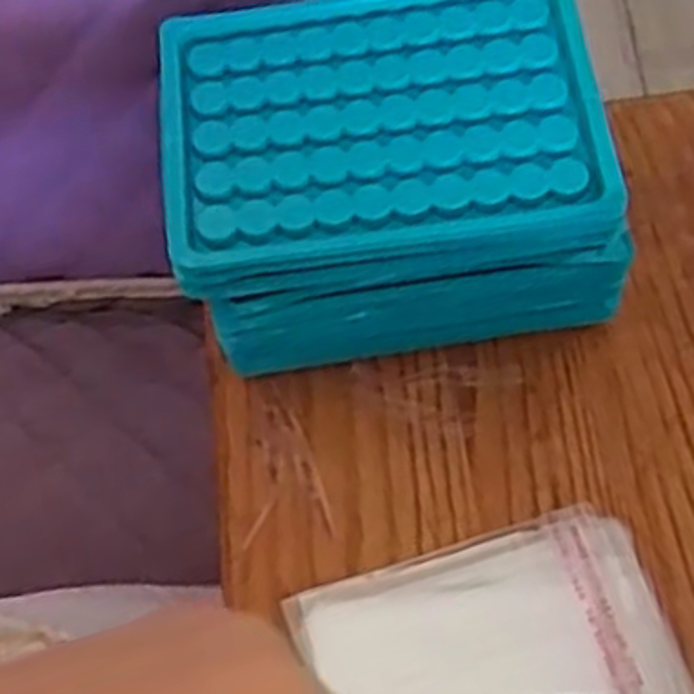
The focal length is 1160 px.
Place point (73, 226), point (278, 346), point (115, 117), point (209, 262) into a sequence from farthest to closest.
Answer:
point (73, 226), point (115, 117), point (278, 346), point (209, 262)

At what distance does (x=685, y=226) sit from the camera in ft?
1.363

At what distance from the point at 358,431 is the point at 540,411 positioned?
2.40 inches

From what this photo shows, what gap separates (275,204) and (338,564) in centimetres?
11.8

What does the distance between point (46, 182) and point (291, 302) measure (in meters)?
0.162

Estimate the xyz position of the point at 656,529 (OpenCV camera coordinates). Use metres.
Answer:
(0.099, 0.058, 0.376)

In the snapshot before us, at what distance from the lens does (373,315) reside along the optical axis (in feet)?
1.210

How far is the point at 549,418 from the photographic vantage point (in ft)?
1.280

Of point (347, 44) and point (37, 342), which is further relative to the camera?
point (37, 342)

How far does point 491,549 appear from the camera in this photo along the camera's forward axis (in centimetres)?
37.2

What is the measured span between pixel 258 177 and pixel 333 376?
8.3 cm

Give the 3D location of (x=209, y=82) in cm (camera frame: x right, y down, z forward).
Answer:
(-4.4, -8.4, 36.4)

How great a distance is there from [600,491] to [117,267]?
248 mm

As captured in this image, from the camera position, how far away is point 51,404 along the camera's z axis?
0.504 metres

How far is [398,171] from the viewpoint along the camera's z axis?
34.2 cm

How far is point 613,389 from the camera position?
1.287 ft

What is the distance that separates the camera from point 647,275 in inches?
16.05

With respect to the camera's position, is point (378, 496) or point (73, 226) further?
point (73, 226)

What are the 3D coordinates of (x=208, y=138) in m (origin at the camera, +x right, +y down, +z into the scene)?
(-0.043, -0.064, 0.354)

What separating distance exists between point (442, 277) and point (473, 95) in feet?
0.184

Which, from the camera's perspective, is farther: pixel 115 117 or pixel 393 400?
pixel 115 117

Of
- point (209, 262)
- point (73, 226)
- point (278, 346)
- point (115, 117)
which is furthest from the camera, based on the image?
point (73, 226)

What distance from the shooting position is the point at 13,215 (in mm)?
484
